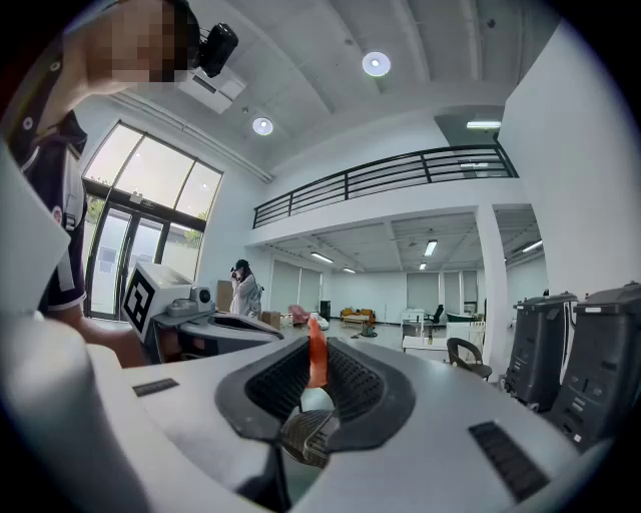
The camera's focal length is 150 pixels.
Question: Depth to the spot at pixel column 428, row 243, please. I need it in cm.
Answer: Approximately 281.7 cm

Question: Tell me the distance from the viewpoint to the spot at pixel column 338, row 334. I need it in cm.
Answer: Approximately 475.2 cm

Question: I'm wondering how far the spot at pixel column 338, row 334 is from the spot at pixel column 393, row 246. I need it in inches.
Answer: Approximately 128.8 in

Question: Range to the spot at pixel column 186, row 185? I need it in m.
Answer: Approximately 2.766 m

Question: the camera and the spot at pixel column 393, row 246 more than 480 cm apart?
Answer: No

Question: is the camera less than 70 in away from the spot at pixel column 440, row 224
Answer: No

